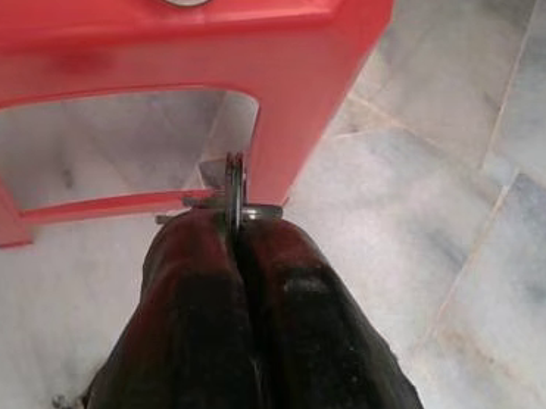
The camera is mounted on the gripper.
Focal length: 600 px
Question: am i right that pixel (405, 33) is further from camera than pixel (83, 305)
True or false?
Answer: true

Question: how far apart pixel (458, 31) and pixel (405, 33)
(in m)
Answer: The distance of pixel (458, 31) from pixel (405, 33) is about 0.069 meters.

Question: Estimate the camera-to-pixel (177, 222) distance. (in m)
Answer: Looking through the camera, pixel (177, 222) is about 0.094 meters away.

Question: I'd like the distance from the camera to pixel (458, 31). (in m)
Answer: Seen from the camera, pixel (458, 31) lies at a depth of 0.763 meters.

